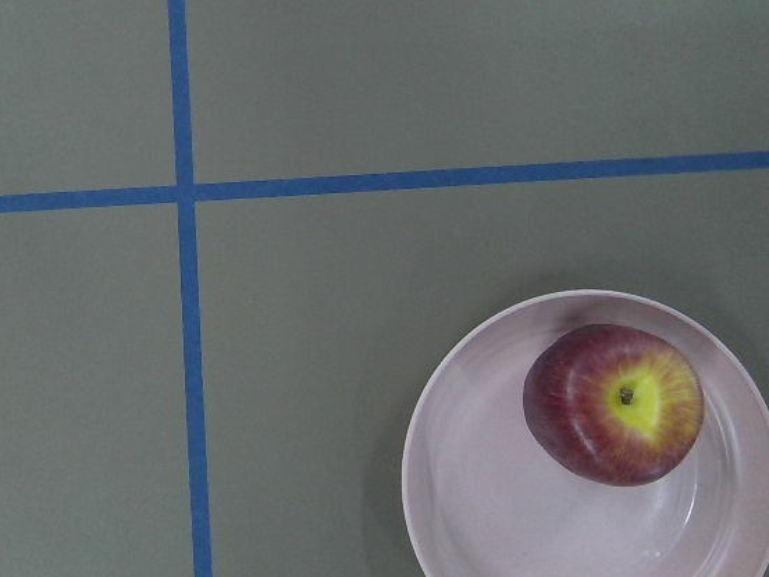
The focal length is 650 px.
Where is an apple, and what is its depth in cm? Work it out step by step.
Location: (612, 398)
Opposite edges: (582, 474), (644, 331)
Size in the image = sqrt((644 - 582)**2 + (474 - 331)**2) = 156 px
Actual size ~ 7.4 cm
Depth = focal length * actual size / size in the image = 650 * 7.4 / 156 = 30.8 cm
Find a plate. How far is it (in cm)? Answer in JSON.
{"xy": [516, 537], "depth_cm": 35.5}
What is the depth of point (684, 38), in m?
0.378
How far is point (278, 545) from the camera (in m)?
0.364
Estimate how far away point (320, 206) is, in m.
0.375
